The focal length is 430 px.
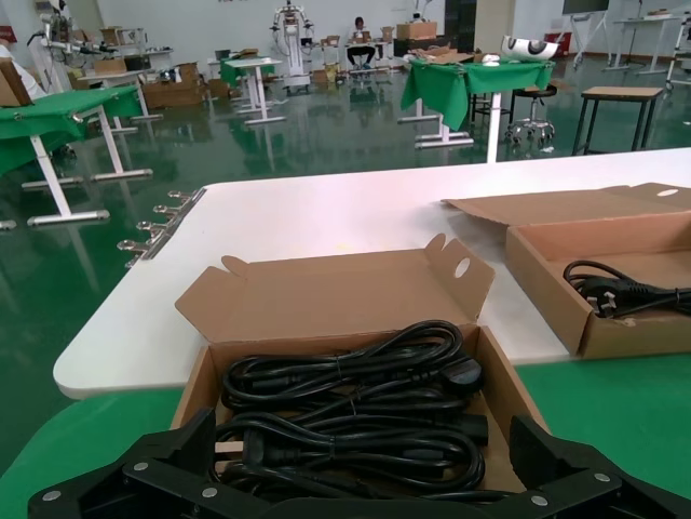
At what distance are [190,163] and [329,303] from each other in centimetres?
347.2

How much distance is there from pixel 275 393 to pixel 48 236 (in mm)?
2750

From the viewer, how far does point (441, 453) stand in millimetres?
270

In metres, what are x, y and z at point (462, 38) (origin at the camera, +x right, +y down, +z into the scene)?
(1.527, -2.780, 5.346)

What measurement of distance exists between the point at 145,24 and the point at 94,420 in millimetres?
6736

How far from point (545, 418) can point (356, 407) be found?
142 mm

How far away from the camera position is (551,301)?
39.0cm

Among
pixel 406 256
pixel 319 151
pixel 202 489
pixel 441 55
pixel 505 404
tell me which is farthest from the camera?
pixel 319 151

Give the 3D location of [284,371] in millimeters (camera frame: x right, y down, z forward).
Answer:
(-46, 90, 336)

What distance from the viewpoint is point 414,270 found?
1.549 feet

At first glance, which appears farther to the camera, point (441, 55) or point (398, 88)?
point (398, 88)

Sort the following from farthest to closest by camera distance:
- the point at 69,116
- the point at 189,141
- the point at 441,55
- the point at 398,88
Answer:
the point at 398,88, the point at 189,141, the point at 441,55, the point at 69,116

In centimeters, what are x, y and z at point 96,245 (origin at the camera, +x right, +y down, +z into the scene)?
(-136.2, -6.2, 232.8)

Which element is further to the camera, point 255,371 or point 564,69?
point 564,69

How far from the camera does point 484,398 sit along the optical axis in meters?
0.332

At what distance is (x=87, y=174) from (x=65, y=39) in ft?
8.089

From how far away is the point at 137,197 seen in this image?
2.929 m

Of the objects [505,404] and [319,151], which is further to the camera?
[319,151]

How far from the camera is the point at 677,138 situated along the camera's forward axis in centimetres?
305.0

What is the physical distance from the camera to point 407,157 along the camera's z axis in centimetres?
324.7

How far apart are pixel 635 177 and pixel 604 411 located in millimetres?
546

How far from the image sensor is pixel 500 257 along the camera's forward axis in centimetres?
51.2

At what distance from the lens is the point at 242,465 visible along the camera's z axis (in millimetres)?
263
